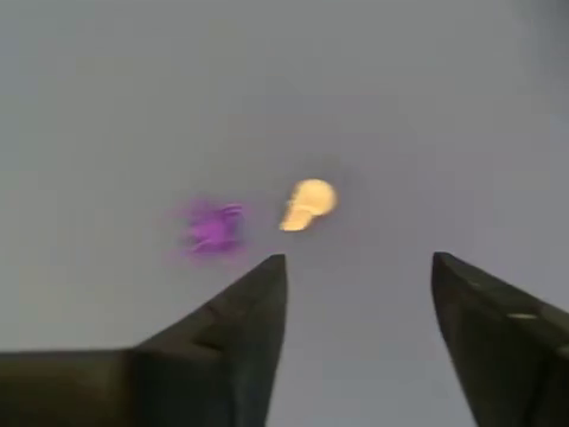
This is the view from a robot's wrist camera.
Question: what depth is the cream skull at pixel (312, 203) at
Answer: approx. 15.8 cm

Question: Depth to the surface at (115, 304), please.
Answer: approx. 17.0 cm

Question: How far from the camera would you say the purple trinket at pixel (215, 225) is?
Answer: approx. 16.4 cm

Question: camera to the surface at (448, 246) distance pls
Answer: approx. 16.5 cm

